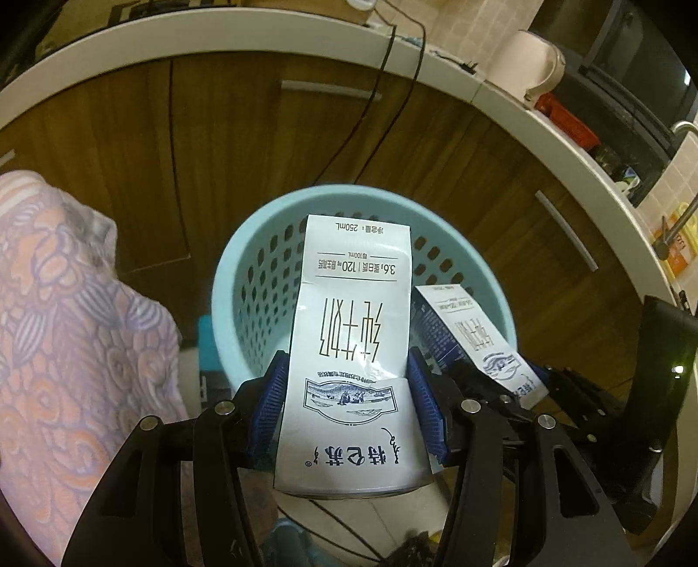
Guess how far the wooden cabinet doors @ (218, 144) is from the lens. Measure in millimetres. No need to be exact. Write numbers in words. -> two hundred seventy-six millimetres
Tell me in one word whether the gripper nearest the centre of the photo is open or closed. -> Closed
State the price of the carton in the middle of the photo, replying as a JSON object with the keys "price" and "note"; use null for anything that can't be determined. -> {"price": null, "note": "The photo doesn't show what the carton cost, so I can't tell."}
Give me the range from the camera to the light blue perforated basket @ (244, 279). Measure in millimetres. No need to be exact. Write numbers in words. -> two hundred two millimetres
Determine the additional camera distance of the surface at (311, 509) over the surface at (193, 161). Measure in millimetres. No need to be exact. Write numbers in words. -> three hundred seven millimetres
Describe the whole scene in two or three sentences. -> A black gripper with blue pads holds a white milk carton with Chinese text above a light blue perforated basket in a kitchen. A second, similar carton is at the right side of the basket, near another black mechanical part. Wooden cabinets with a pale countertop curve around the background, and a pink and lavender patterned fabric is on the left.
